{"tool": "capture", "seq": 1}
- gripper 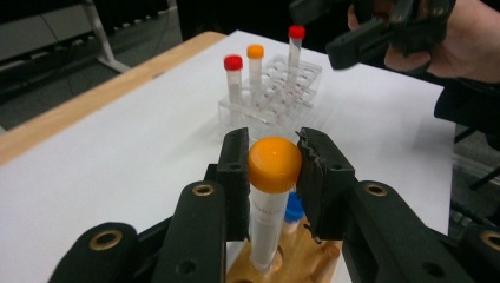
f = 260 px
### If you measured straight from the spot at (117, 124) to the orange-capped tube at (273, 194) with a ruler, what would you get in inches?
14.7 in.

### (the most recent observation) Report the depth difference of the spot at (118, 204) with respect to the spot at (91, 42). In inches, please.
-68.3 in.

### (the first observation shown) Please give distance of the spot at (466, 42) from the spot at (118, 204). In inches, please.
14.9 in.

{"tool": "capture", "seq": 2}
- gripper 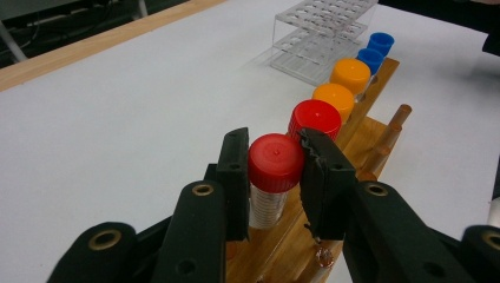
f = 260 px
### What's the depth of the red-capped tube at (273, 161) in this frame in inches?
3.5 in.

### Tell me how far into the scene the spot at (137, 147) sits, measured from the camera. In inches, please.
10.4 in.

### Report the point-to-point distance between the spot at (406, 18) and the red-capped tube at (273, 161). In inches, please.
22.4 in.

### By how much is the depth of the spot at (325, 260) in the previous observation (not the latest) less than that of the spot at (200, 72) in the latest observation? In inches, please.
6.5 in.

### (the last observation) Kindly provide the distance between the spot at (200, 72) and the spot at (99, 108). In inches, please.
5.3 in.

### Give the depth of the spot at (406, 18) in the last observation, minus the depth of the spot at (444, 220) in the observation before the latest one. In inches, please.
8.5 in.

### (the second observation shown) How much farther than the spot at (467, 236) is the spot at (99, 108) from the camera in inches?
9.6 in.

